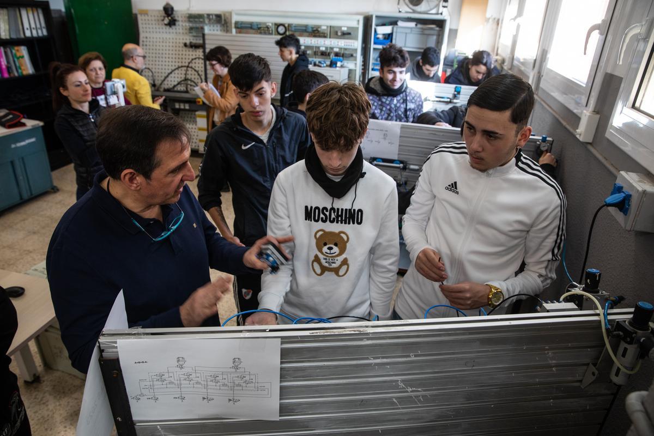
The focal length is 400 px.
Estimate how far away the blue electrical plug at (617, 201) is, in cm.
105.1
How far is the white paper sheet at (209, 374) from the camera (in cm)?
70.7
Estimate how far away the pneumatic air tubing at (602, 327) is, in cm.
74.5
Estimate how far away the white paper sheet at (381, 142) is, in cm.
243.2
